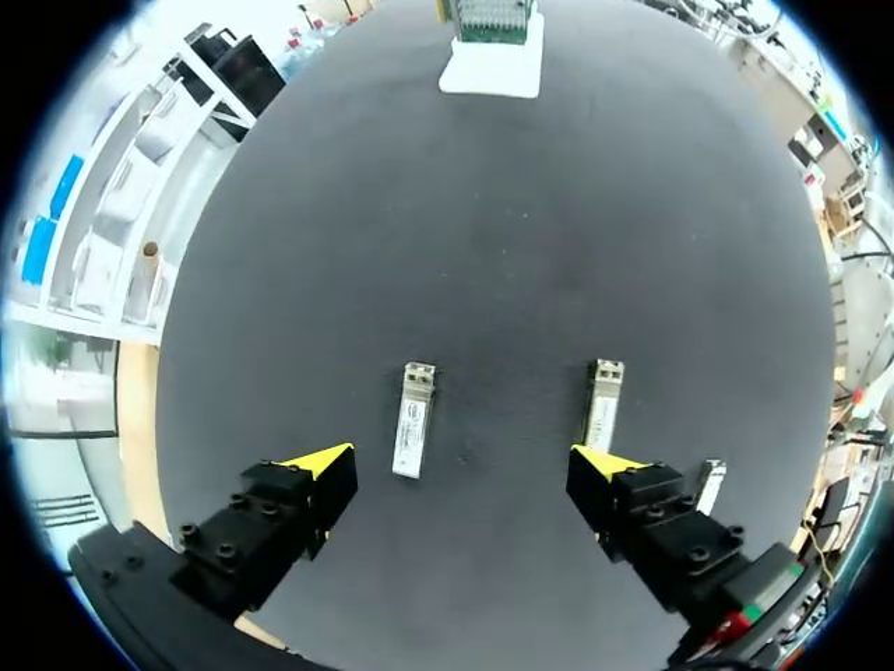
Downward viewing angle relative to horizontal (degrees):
77
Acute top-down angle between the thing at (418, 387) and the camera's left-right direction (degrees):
81
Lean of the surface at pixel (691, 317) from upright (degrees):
90
